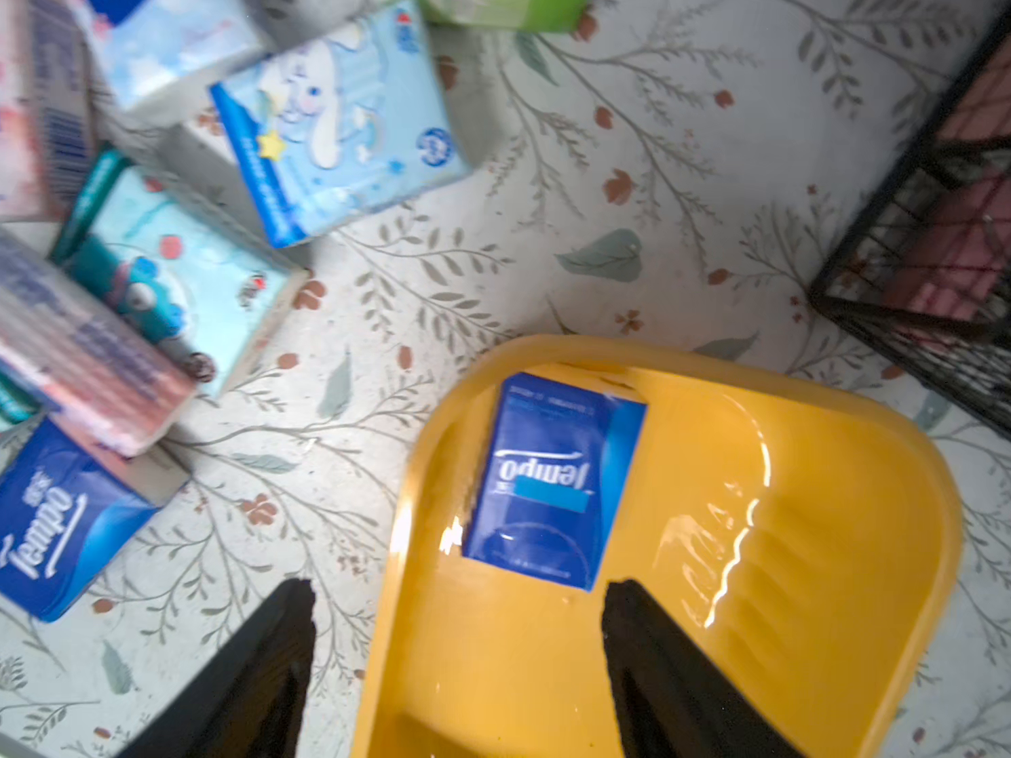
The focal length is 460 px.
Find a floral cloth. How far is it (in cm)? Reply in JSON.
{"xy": [689, 137], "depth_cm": 17.7}
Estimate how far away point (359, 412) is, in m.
0.202
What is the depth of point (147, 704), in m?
0.233
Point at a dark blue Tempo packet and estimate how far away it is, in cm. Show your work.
Location: (567, 431)
Opposite edges: (527, 574), (577, 387)
Size in pixels = sqrt((577 - 527)^2 + (574 - 387)^2) = 194 px
Actual size: about 7.0 cm
Distance from the camera = focal length * actual size / size in pixels = 460 * 7.0 / 194 = 16.6 cm
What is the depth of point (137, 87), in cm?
15.0
